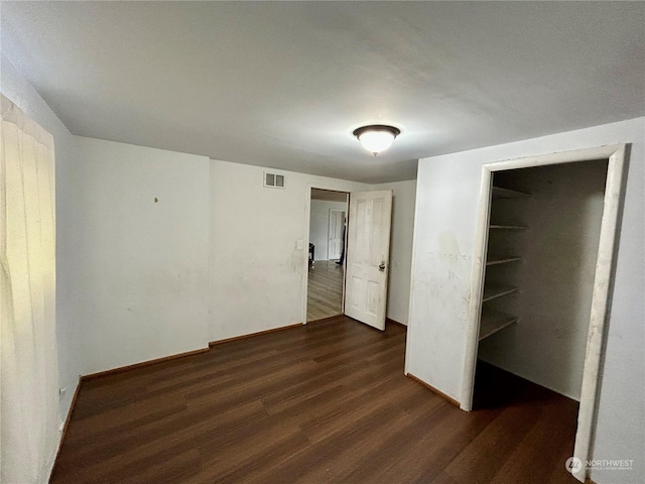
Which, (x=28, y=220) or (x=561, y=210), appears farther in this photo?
(x=561, y=210)

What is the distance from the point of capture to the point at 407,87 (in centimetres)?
120

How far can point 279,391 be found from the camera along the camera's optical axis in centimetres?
234

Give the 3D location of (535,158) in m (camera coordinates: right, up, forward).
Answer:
(1.56, 0.61, 1.83)

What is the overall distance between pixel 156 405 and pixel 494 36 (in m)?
3.13

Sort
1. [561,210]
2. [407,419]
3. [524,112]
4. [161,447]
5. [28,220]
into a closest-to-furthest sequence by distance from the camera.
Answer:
[28,220], [524,112], [161,447], [407,419], [561,210]

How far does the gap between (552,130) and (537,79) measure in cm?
84

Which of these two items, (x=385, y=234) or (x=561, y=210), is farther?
(x=385, y=234)

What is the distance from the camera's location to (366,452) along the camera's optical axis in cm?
174

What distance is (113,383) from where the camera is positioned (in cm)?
236

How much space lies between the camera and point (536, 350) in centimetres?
268

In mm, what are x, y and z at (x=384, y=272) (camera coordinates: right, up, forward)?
(919, -456, 3721)

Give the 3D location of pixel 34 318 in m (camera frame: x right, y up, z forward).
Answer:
(-1.27, -0.34, 1.11)

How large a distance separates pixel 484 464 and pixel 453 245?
161cm

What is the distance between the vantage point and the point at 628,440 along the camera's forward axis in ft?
4.83

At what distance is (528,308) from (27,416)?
3852 mm

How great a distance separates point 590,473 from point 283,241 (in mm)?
3406

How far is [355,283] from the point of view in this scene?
13.9ft

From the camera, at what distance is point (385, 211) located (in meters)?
3.73

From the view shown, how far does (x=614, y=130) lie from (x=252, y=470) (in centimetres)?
306

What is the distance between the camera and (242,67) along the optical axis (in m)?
1.10

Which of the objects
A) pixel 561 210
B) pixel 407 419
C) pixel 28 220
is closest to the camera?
pixel 28 220
